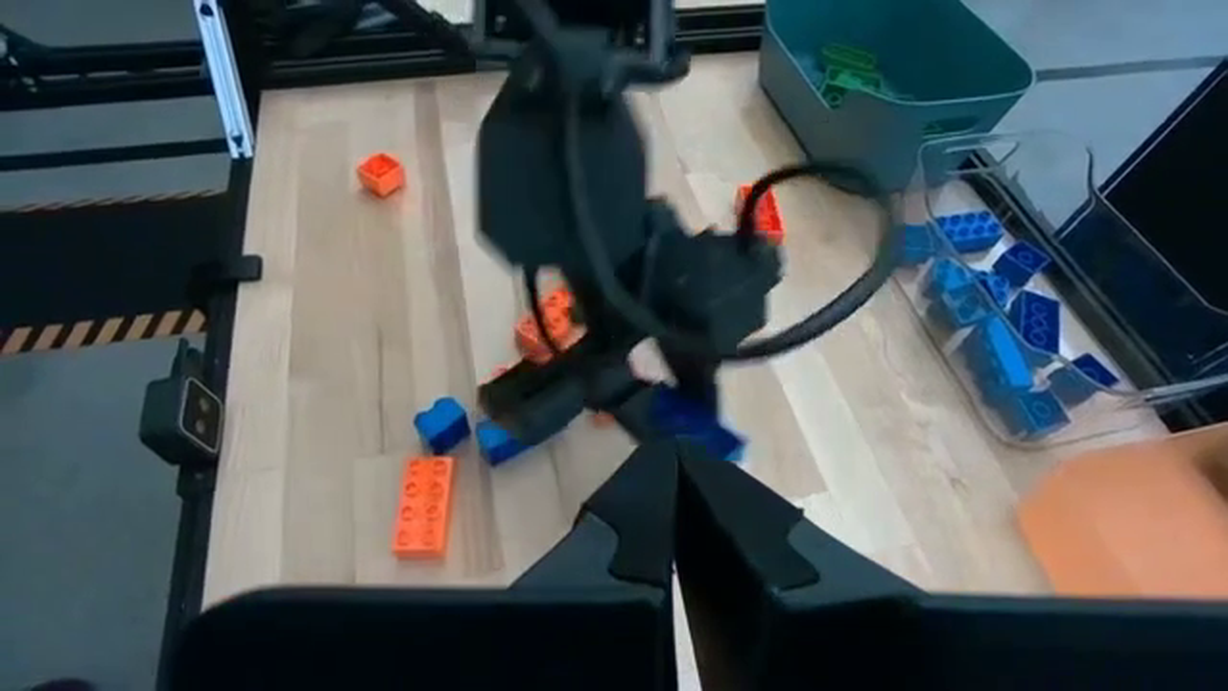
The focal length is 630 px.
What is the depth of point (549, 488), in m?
0.439
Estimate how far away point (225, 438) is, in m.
0.444
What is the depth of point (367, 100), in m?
0.672
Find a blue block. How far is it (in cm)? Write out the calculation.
Position in the image: (442, 423)
Opposite edges: (423, 439), (462, 412)
Span in pixels = sqrt((462 - 423)**2 + (439 - 412)**2) = 47 px
True span ~ 3.2 cm
Distance = focal length * true span / span in pixels = 630 * 3.2 / 47 = 42.9 cm
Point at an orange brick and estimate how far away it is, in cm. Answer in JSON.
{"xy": [380, 173], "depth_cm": 57.7}
